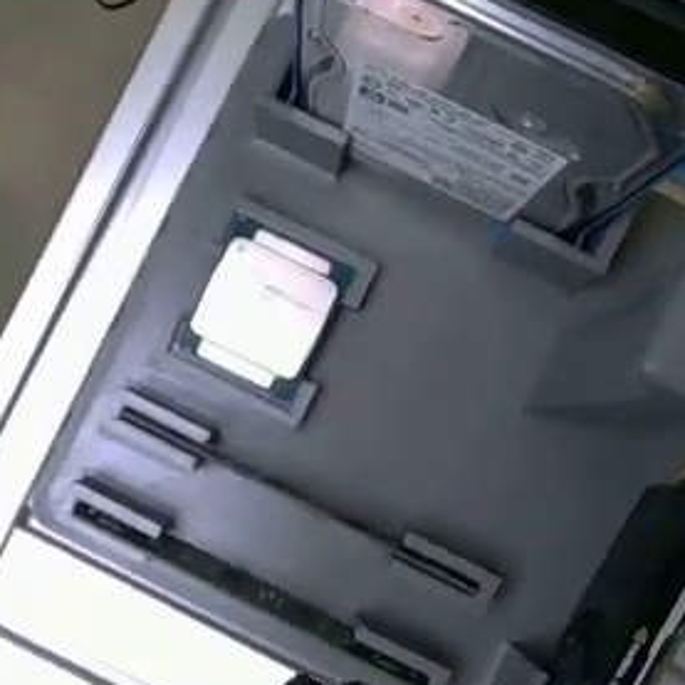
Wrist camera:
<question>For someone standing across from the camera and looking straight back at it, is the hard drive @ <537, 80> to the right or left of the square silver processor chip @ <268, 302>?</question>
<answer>Left</answer>
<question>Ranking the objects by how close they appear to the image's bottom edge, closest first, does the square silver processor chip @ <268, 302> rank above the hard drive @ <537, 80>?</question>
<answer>Yes</answer>
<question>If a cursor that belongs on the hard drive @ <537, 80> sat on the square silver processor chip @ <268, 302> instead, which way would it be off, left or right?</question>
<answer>Left</answer>
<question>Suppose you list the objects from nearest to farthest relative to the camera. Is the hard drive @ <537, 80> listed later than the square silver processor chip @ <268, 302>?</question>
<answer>No</answer>
